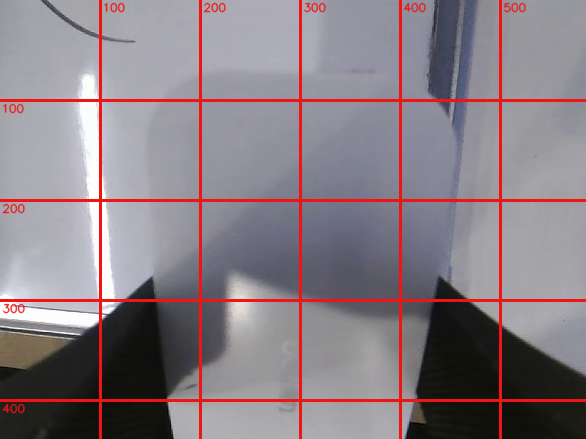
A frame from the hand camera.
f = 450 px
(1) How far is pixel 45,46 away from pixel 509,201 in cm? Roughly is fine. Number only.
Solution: 27
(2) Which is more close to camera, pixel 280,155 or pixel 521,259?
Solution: pixel 280,155
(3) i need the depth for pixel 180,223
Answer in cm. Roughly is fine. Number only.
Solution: 10
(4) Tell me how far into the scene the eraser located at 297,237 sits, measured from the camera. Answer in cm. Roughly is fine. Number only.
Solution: 10
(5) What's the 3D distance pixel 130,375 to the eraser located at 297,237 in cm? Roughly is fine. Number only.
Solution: 4
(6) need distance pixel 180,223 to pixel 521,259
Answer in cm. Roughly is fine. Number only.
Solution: 22
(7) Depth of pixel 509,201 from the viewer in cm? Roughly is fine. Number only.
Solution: 24
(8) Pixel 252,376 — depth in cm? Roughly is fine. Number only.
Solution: 11
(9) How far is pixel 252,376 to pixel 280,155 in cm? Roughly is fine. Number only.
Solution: 5
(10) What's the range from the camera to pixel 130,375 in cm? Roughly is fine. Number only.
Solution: 9
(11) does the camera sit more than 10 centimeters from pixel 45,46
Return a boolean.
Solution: true
